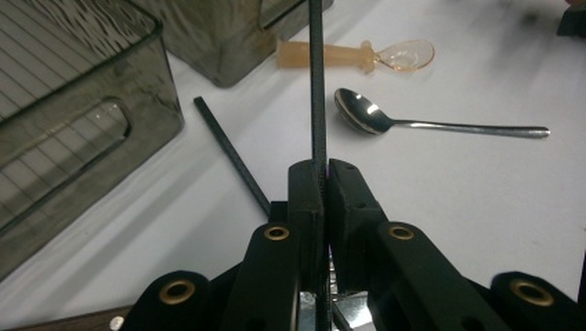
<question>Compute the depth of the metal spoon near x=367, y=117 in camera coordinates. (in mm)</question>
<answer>Around 211 millimetres.</answer>
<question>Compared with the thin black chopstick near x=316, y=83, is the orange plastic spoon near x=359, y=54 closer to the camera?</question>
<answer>No.</answer>
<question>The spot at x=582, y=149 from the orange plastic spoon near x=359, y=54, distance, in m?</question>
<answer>They're about 0.199 metres apart.</answer>
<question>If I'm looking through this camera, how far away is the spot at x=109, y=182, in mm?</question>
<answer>The depth is 167 millimetres.</answer>
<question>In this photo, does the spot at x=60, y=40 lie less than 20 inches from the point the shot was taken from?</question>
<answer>Yes.</answer>
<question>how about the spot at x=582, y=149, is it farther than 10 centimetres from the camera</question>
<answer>Yes.</answer>
